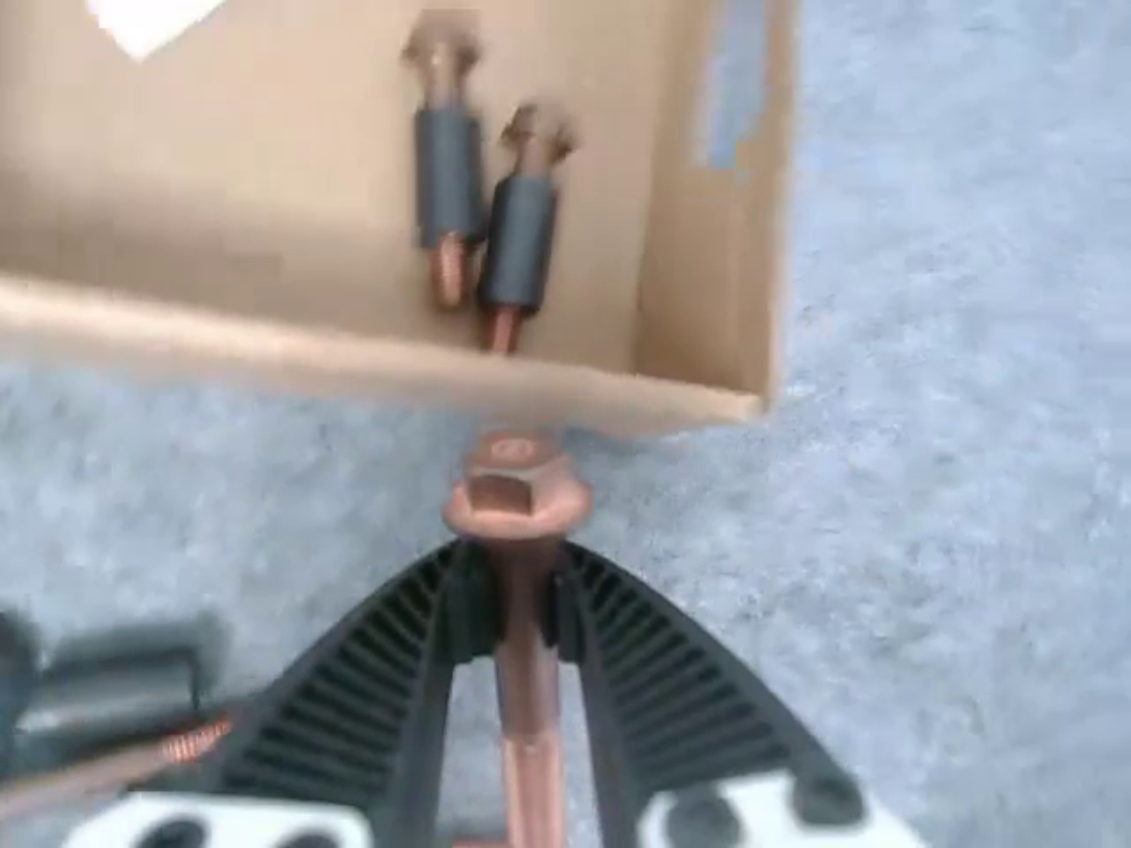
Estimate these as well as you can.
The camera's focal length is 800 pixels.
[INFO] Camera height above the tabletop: 22 cm.
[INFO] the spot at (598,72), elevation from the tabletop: 0 cm.
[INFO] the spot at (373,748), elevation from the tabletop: 13 cm.
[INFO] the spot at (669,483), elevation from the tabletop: 0 cm.
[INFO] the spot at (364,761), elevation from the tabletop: 14 cm.
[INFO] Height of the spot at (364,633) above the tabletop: 11 cm.
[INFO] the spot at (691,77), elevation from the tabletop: 2 cm.
